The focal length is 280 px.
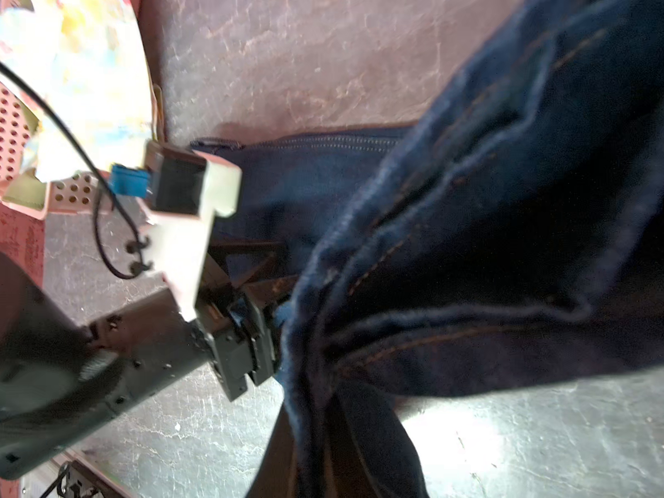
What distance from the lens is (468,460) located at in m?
0.22

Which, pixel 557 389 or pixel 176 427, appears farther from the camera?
pixel 176 427

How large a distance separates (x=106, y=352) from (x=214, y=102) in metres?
0.28

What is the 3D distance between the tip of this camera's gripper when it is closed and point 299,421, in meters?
0.02

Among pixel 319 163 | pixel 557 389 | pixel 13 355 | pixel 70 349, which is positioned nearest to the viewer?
pixel 13 355

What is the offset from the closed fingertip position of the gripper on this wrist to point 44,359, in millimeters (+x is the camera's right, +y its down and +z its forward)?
(-105, -7, 7)

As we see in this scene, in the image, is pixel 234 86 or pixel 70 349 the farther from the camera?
pixel 234 86

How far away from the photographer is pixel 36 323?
9.7 cm

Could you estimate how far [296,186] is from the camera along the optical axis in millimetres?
261

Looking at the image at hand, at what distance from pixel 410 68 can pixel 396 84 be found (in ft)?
0.05

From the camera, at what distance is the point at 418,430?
0.761ft

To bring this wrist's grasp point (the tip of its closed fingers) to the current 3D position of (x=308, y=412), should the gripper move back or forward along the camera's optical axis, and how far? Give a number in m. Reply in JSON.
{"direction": "back", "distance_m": 0.020}

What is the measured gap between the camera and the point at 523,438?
0.21 m

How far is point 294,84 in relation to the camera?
0.28m

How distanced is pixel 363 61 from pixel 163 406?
441mm

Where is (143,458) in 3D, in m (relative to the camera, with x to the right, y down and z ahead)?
(-0.261, 0.270, 0.369)

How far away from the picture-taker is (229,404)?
0.31 metres

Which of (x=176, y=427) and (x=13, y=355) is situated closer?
(x=13, y=355)

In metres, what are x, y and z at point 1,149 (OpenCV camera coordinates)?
(-0.571, -0.161, 0.425)

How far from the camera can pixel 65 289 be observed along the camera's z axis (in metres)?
0.46

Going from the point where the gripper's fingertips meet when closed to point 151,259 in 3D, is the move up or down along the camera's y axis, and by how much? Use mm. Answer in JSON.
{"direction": "up", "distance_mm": 42}

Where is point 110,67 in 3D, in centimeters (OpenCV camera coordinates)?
(-27.5, -21.1, 31.6)

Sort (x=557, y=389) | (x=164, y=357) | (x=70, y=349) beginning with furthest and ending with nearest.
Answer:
(x=557, y=389), (x=164, y=357), (x=70, y=349)

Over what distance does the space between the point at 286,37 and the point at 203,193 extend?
0.22 metres

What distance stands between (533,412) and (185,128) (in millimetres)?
427

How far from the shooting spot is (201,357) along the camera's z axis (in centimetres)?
17.5

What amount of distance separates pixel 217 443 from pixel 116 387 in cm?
22.0
